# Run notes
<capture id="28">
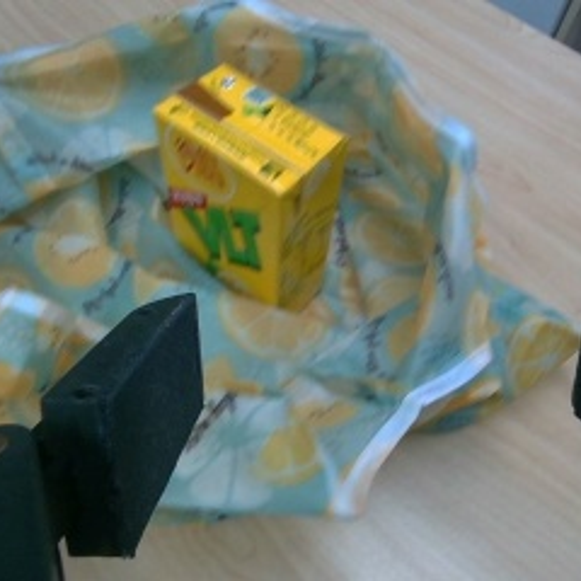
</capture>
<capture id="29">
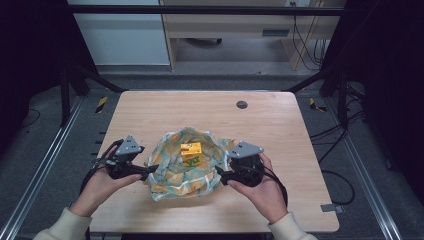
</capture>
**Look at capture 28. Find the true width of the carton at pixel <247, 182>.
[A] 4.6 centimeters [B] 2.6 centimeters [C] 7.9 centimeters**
[C]

